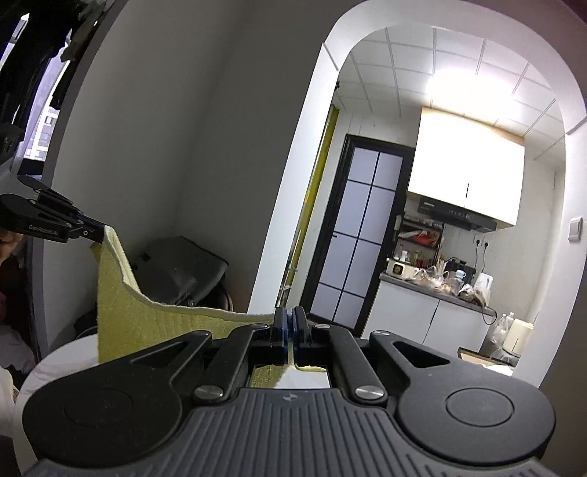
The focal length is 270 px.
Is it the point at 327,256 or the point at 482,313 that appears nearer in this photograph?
the point at 482,313

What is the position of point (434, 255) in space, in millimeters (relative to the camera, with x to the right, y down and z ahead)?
(1273, 66, 2188)

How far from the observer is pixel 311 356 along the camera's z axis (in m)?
0.09

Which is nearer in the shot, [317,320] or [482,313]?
[482,313]

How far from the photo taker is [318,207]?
8.978 ft

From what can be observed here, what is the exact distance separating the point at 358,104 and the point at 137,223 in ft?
7.70

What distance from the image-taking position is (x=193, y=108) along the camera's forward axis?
104.4cm

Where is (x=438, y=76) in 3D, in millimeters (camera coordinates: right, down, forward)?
(1046, -1217, 1435)

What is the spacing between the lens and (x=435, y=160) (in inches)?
75.05

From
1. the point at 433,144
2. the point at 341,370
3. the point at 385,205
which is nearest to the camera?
the point at 341,370

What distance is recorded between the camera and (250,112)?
3.333 feet

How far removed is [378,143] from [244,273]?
7.013 ft

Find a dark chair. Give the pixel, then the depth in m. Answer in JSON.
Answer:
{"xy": [183, 271], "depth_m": 0.913}

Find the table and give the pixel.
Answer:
(62, 356)

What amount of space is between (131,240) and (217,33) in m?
1.03

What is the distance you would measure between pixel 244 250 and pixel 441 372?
39.01 inches

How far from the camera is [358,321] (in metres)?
2.61

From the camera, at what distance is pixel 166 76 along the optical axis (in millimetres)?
847

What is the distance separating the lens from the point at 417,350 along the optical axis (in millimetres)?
75
